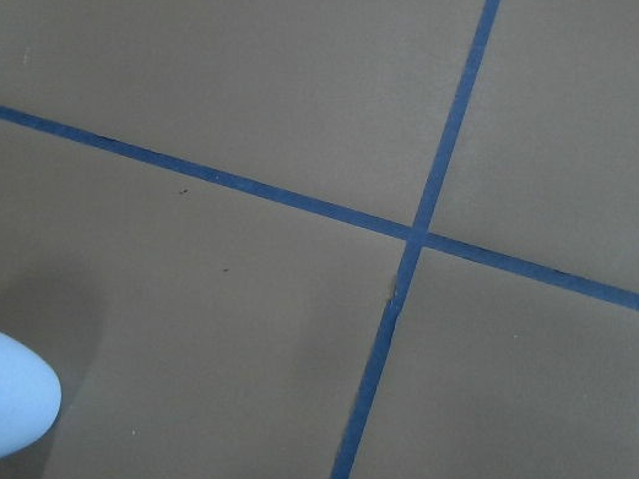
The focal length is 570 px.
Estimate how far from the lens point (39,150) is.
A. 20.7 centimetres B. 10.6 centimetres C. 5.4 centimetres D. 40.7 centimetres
D. 40.7 centimetres
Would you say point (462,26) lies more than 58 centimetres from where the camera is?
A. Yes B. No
B. No
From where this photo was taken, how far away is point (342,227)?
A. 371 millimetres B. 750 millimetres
A. 371 millimetres
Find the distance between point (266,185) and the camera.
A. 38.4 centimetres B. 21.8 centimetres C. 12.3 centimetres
A. 38.4 centimetres
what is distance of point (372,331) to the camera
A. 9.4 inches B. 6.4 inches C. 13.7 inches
C. 13.7 inches
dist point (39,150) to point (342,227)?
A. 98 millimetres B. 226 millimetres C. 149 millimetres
B. 226 millimetres
